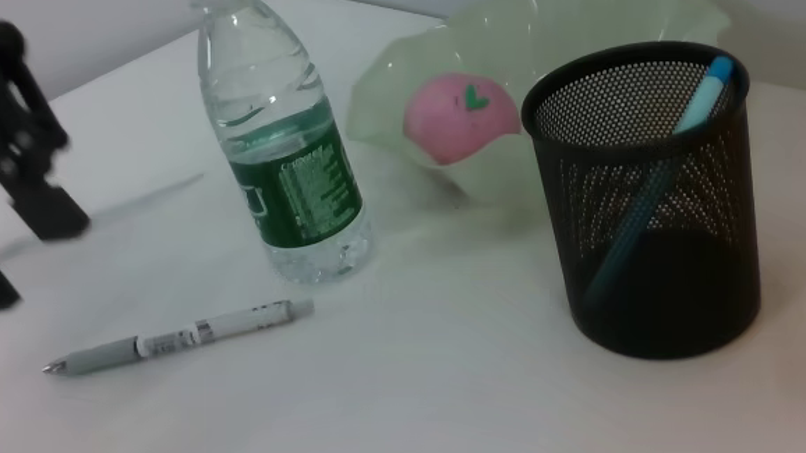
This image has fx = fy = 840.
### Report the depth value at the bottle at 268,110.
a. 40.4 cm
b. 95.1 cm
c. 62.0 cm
a

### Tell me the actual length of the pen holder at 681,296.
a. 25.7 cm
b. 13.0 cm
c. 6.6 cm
b

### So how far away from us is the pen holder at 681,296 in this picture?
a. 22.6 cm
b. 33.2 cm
b

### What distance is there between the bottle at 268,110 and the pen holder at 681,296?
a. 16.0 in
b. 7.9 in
b

